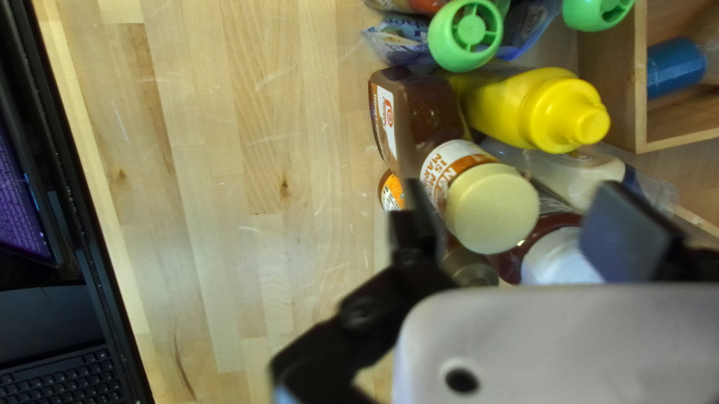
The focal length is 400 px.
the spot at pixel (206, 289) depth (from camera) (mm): 381
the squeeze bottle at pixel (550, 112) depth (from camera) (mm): 205
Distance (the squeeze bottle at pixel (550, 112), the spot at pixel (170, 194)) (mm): 296
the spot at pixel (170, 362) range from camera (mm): 409
